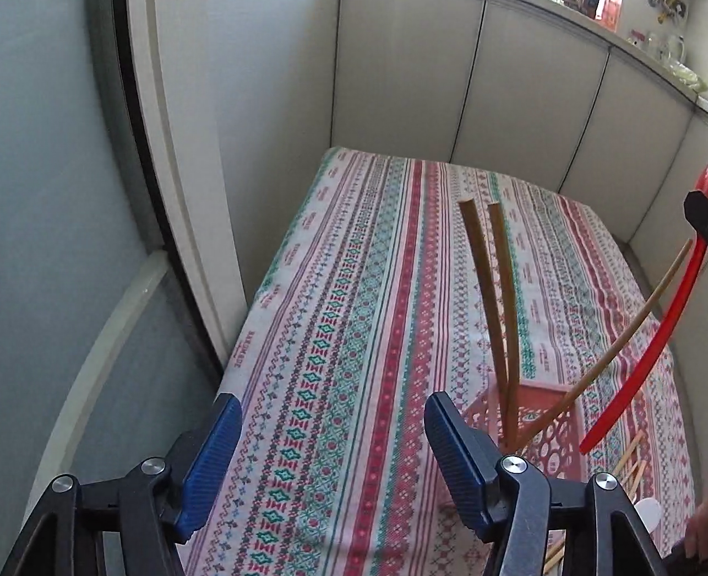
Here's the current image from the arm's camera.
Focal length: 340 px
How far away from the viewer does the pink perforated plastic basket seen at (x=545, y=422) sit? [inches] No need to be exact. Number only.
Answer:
8
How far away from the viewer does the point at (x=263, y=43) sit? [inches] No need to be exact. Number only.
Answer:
17
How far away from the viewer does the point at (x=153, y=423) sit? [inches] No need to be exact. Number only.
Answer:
8
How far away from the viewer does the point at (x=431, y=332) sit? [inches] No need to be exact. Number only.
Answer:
13
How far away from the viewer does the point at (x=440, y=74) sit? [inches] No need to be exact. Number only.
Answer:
33
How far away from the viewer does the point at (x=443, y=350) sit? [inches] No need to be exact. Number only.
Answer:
13
